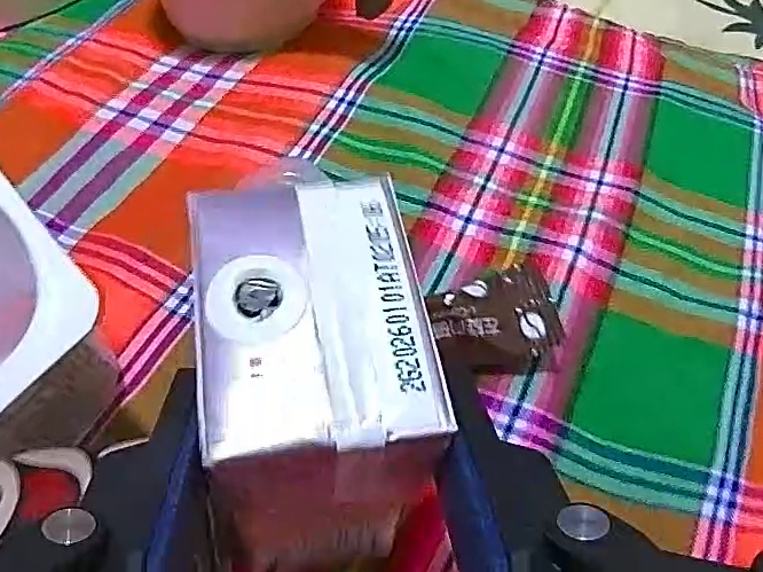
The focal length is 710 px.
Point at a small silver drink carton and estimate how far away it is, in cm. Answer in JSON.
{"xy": [316, 341], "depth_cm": 11.1}
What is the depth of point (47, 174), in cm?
25.0
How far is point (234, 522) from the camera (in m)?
0.119
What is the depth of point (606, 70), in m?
0.275
